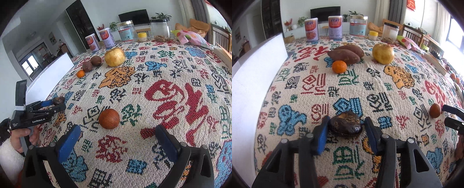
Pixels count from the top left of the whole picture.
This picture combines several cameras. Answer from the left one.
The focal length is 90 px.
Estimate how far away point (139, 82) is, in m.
0.180
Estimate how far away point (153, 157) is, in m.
0.087
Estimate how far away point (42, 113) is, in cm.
14.3
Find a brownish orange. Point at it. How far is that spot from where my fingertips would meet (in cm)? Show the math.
Where the fingertips would meet: at (118, 124), depth ~ 12.9 cm
Brownish orange: at (109, 118), depth ~ 12.0 cm
Ahead = object depth - fingertip depth = 12.0 - 12.9 = -0.9 cm
Right of the fingertips ~ -1.2 cm
Down from the fingertips ~ -1.0 cm
Straight-line distance = sqrt(ahead**2 + right**2 + down**2) = sqrt((-0.9)**2 + (-1.2)**2 + (-1.0)**2) = 1.8 cm
